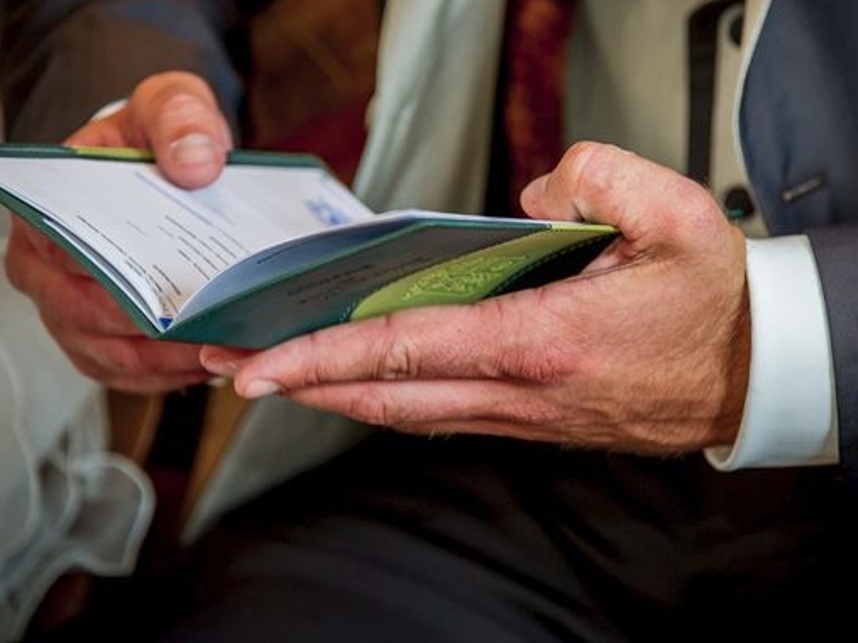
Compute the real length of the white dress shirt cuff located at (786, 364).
78 millimeters
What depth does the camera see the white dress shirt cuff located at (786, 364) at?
567 millimeters
